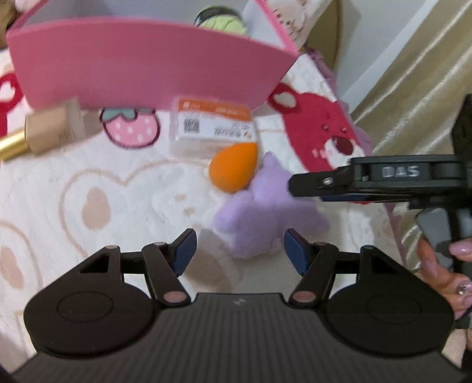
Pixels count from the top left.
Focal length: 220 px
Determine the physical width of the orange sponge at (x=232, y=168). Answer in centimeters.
About 4.5 centimeters.
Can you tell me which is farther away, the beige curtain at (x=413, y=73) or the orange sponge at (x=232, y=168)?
The beige curtain.
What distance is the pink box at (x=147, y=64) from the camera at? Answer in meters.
About 0.160 meters.
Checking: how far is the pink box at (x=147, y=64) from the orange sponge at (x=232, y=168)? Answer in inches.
About 4.9 inches.
